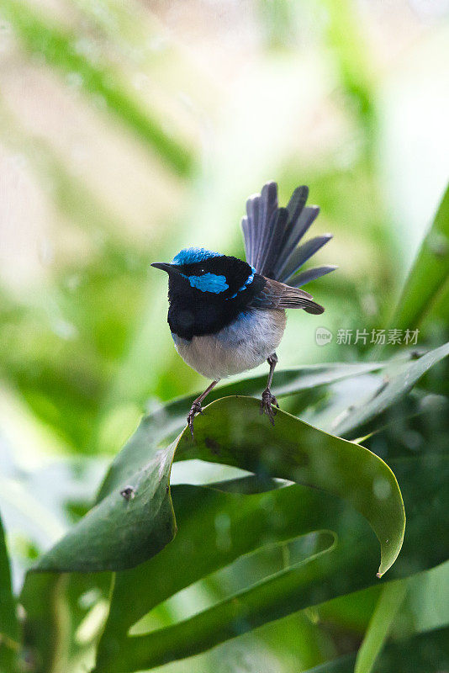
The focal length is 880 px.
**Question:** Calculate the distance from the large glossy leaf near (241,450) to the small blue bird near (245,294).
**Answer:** 2.5 in.

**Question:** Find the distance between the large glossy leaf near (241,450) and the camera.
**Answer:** 13.6 in.

